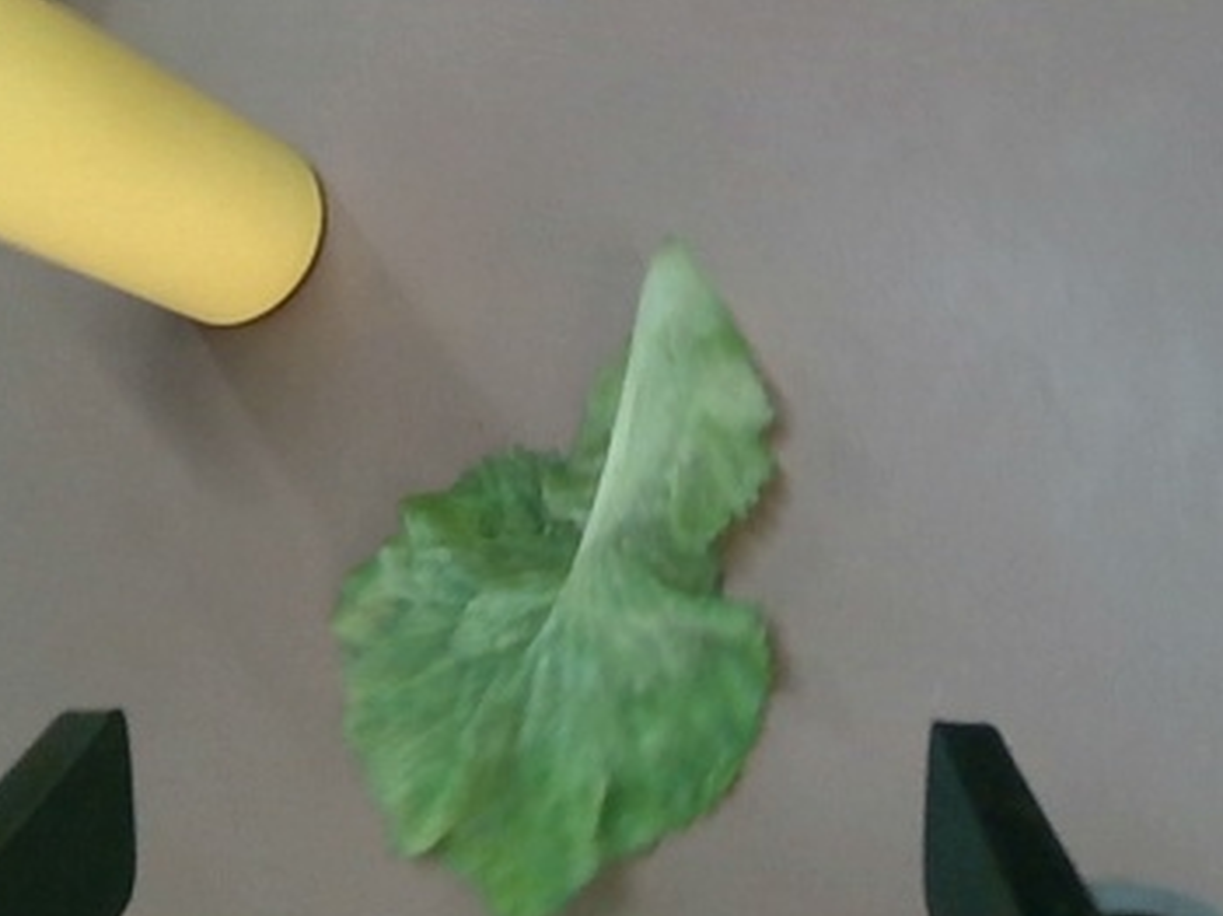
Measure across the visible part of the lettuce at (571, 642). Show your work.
Physical size ≈ 14.4 cm
Edges: (385, 826), (773, 443)
Size in the image = √((773 − 385)² + (826 − 443)²) = 545 px
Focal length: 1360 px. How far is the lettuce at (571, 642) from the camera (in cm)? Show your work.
Depth = focal length × physical size ÷ size in the image = 1360 × 14.4 ÷ 545 = 35.9 cm
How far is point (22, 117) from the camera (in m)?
0.33
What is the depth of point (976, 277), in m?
0.35
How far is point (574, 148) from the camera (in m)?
0.41
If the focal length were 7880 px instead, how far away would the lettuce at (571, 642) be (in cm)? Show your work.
Depth = focal length × physical size ÷ size in the image = 7880 × 14.4 ÷ 545 = 208.2 cm
